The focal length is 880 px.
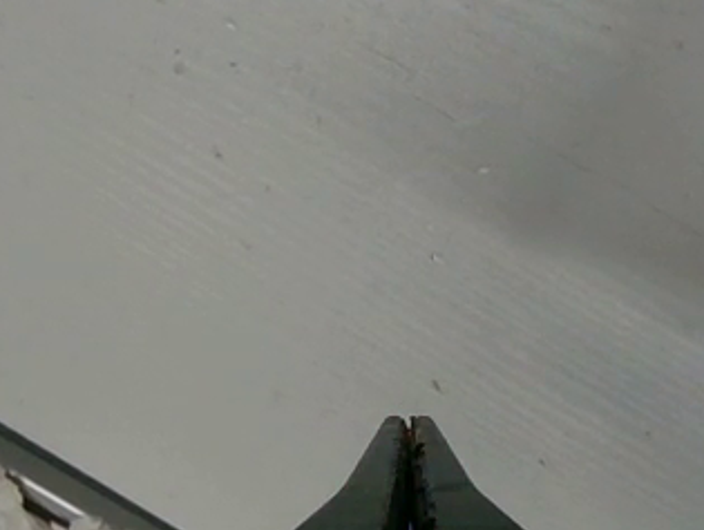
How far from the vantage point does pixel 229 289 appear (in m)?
0.225

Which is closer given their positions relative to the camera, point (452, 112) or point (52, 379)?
point (452, 112)

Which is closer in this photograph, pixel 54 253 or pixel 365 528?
pixel 365 528

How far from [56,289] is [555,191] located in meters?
0.149

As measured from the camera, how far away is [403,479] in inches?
4.50

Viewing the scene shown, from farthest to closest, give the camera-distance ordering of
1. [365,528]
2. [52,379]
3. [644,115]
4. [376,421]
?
[52,379]
[376,421]
[644,115]
[365,528]

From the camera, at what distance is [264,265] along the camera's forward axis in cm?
21.6

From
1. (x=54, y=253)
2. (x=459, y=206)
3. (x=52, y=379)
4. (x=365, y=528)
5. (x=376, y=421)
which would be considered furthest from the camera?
(x=52, y=379)

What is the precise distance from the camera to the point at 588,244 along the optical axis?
0.175 meters

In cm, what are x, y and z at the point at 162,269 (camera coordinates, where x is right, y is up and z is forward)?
(-4.9, -0.1, 23.2)

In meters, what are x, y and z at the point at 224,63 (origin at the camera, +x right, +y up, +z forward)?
(-0.027, 0.043, 0.192)

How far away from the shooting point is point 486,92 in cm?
16.9

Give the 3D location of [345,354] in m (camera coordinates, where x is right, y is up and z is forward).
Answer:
(-0.001, -0.022, 0.219)

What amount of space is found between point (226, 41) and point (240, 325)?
0.245 feet

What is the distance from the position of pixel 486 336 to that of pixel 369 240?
3.4 centimetres

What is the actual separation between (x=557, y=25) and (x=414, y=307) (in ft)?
0.239

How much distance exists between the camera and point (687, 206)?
0.532ft

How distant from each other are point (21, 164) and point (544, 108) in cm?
14.0

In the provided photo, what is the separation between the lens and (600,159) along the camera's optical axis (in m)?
0.165

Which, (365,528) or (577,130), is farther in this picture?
(577,130)

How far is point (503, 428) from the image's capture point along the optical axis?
20.8 centimetres

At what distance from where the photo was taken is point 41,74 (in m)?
0.217

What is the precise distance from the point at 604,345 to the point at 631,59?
0.203 feet
